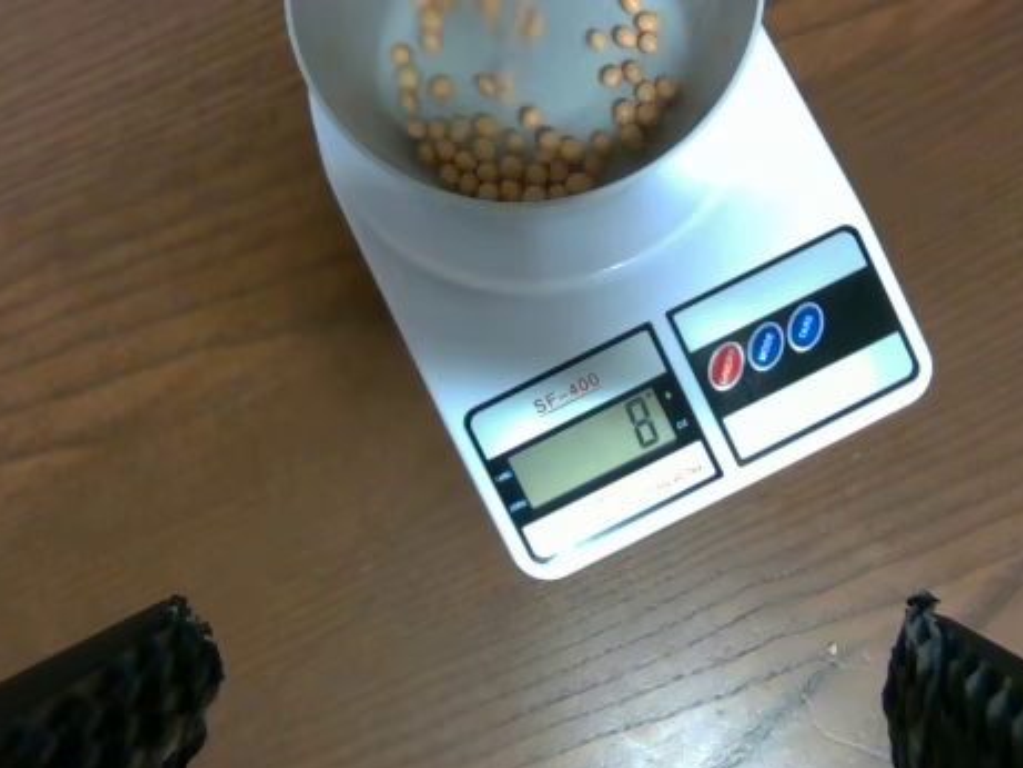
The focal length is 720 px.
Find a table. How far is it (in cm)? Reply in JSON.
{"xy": [63, 334], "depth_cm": 25.9}
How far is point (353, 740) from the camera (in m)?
0.244
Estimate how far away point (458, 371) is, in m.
0.232
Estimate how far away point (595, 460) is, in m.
0.232
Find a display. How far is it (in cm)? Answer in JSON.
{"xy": [595, 445], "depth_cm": 23.2}
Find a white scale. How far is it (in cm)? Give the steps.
Position in the image: (573, 289)
Edges: (410, 352), (831, 151)
Apparent size = sqrt((831 - 410)^2 + (352 - 151)^2) = 467 px
Actual size: about 15.1 cm
Distance from the camera = focal length * actual size / apparent size = 720 * 15.1 / 467 = 23.3 cm
